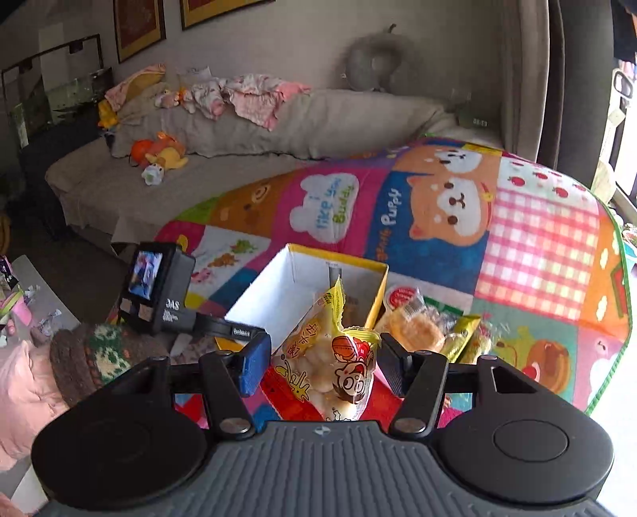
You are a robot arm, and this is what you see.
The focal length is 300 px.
Question: The surface at (178, 378) — depth, in millimeters? A rough figure will do.
Answer: 82 mm.

Question: The surface at (121, 66) — depth, in millimeters? A rough figure will do.
Answer: 1566 mm.

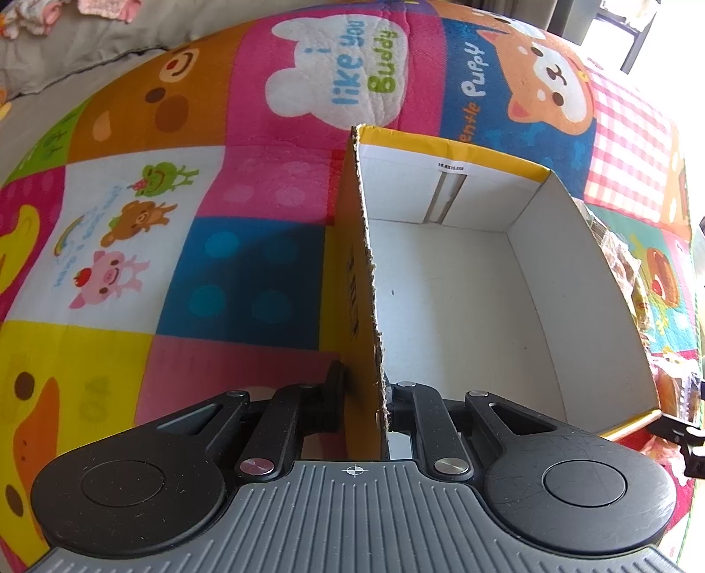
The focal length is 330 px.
Question: The surface at (257, 251) — depth, in millimeters? A rough figure will do.
Answer: 214 mm.

Question: The surface at (202, 437) — depth, in millimeters? A rough figure will do.
Answer: 67 mm.

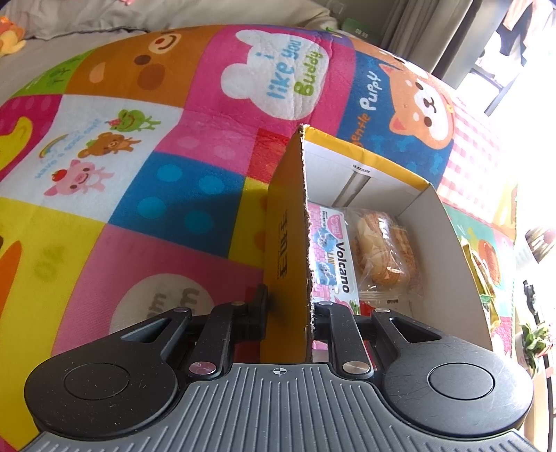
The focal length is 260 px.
Question: The surface at (357, 26) — depth, in millimeters? A rough figure will do.
Answer: 699 mm.

Question: The surface at (261, 55) — depth, in millimeters? A rough figure will do.
Answer: 282 mm.

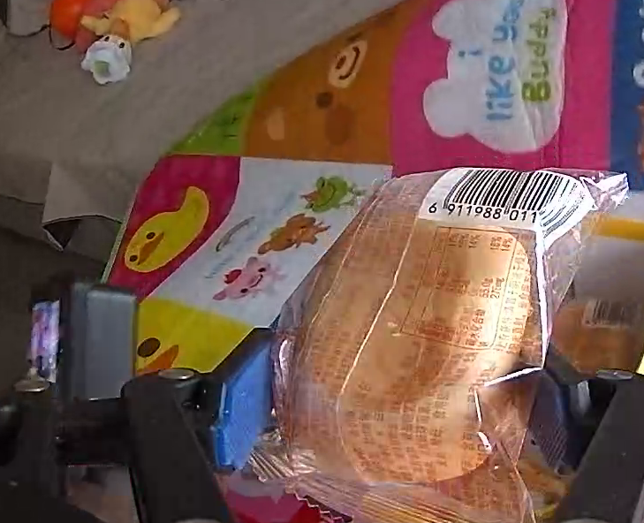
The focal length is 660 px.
Question: The surface at (37, 159) — depth, in millimeters? A rough figure will do.
Answer: 1257 mm.

Question: The surface at (439, 376) — depth, in millimeters? A rough figure will do.
Answer: 115 mm.

